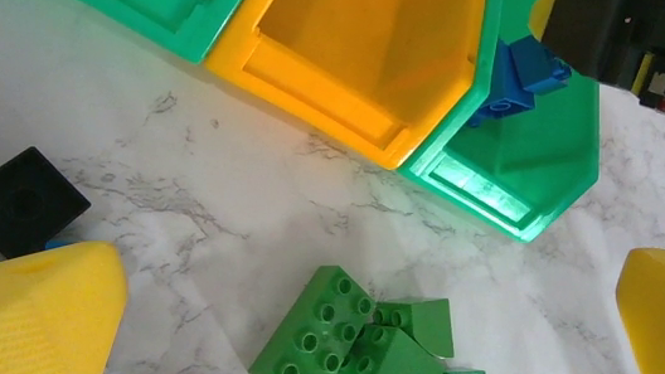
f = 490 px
### I need to line up with the yellow-orange bin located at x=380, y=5. How far sideways?
right 0.5 cm

### How far does the hand need to go straight ahead to be even with the black flat brick?
approximately 7.2 cm

### If I wanted my jaws lined up with the black flat brick, how far would I slide sideways?
left 13.0 cm

